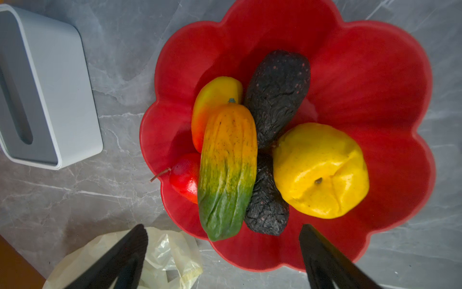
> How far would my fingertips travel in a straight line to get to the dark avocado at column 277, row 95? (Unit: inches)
3.9in.
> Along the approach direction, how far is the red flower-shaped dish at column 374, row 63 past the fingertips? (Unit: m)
0.068m.
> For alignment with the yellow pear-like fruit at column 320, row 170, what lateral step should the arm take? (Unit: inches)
Right: 2.8in.
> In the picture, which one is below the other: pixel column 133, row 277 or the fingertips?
Pixel column 133, row 277.
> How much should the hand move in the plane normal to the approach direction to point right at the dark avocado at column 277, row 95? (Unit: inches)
Right: 1.7in / up: 2.3in.
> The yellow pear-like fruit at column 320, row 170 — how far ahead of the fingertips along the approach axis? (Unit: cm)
3.5cm.
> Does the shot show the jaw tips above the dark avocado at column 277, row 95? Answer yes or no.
No.
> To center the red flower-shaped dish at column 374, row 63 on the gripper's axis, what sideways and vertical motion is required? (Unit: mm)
Right: 112mm / up: 81mm.
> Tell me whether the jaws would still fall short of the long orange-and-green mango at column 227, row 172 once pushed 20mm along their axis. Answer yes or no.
Yes.
